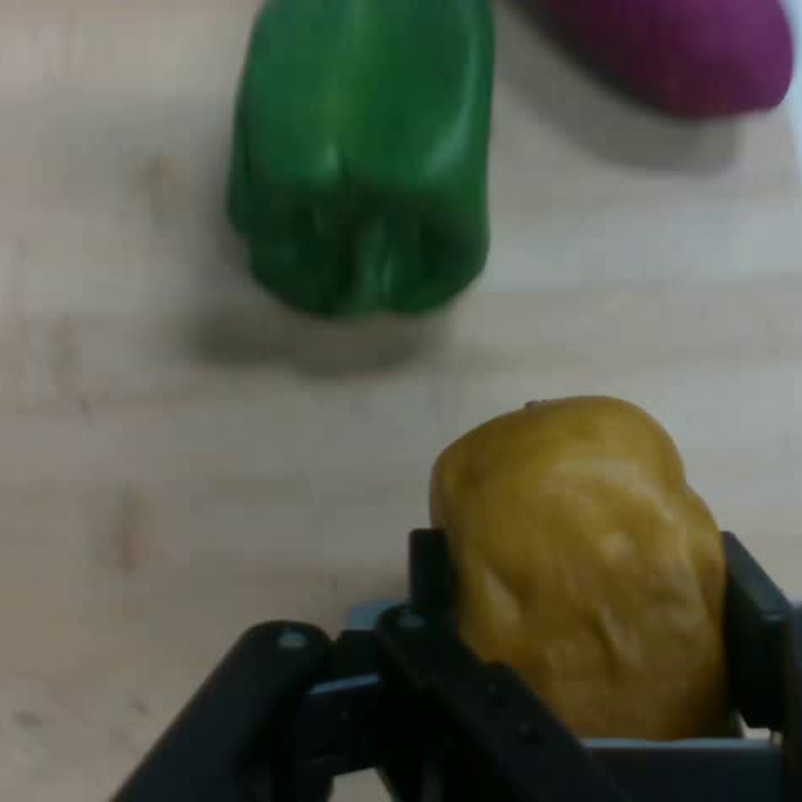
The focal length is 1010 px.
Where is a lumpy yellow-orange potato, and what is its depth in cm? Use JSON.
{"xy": [581, 559], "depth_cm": 15.1}
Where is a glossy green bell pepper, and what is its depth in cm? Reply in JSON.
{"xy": [359, 156], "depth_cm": 23.8}
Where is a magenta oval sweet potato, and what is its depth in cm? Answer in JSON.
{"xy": [673, 46], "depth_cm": 28.6}
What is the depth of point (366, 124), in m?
0.241
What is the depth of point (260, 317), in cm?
29.0
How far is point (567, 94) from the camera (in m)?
0.313
